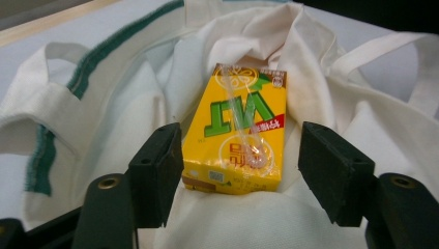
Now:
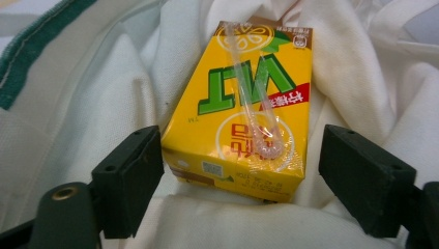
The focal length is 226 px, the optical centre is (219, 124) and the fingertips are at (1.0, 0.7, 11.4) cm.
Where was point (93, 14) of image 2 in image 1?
[129, 44]
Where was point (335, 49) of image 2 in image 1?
[302, 86]
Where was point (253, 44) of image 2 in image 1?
[242, 83]
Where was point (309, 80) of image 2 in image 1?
[284, 111]
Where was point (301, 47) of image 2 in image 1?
[278, 86]
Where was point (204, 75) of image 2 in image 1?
[207, 106]
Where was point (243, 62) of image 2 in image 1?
[236, 97]
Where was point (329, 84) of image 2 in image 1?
[297, 112]
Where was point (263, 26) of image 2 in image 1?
[250, 69]
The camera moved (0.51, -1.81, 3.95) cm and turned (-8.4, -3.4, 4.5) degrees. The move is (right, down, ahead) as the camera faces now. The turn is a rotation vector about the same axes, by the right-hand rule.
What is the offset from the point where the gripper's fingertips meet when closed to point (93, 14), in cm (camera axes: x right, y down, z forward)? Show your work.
Same point in image 1: (129, 44)
Lens distortion: small
Corrected for the turn = (129, 44) rotated by (8.4, 3.4, -4.5) degrees = (132, 14)
Disparity in x = 132 - 93 = 39 px
Pixels from centre = 132 - 219 = -87 px
Depth = (focal length * move right - pixels from centre * move ahead) / disparity = (226 * 0.51 - (-87) * 3.95) / 39 = (115.26 - (-343.65)) / 39 = 458.91 / 39 = 11.8 cm
Right of the camera = (x - centre x) * depth / focal length = (93 - 219) * 11.8 / 226 = -6.6 cm
Down from the camera = (y - centre y) * depth / focal length = (14 - 124) * 11.8 / 226 = -5.7 cm
From the fingertips = (right, down, depth) - fingertips = (-6.6, -5.7, 11.8) - (1.0, 0.7, 11.4) = (-7.6, -6.4, 0.4) cm
Between the fingers? no
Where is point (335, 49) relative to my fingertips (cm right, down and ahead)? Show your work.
Same point in image 1: (302, 86)
Lens distortion: small
Corrected for the turn = (302, 86) rotated by (8.4, 3.4, -4.5) degrees = (316, 42)
Disparity in x = 316 - 335 = -19 px
Pixels from centre = 316 - 219 = 97 px
Depth = (focal length * move right - pixels from centre * move ahead) / disparity = (226 * 0.51 - 97 * 3.95) / (-19) = (115.26 - 383.15) / (-19) = -267.89 / (-19) = 14.1 cm
Right of the camera = (x - centre x) * depth / focal length = (335 - 219) * 14.1 / 226 = 7.2 cm
Down from the camera = (y - centre y) * depth / focal length = (49 - 124) * 14.1 / 226 = -4.7 cm
From the fingertips = (right, down, depth) - fingertips = (7.2, -4.7, 14.1) - (1.0, 0.7, 11.4) = (6.2, -5.4, 2.7) cm
Between the fingers? no
